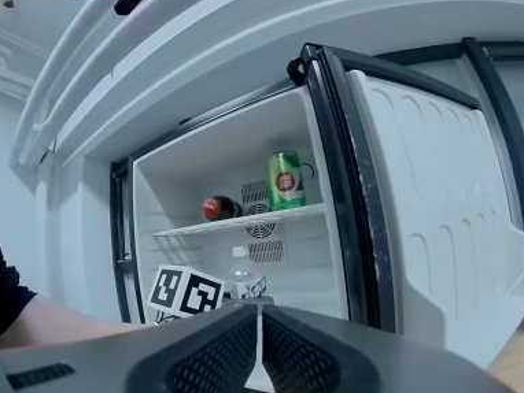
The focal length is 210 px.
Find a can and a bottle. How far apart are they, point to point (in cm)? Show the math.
Can: at (284, 167), depth ≈ 34.7 cm
Bottle: at (248, 282), depth ≈ 34.7 cm
Difference across the image ≈ 20.9 cm
Depth difference = 34.7 − 34.7 = 0.0 cm
Total distance = √(difference across the image² + depth difference²) = √(20.9² + 0.0²) = 20.9 cm
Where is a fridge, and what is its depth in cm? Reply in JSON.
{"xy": [403, 241], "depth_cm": 16.7}
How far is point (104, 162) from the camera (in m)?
1.49
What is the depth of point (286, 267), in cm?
45.3
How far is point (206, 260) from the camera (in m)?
0.53
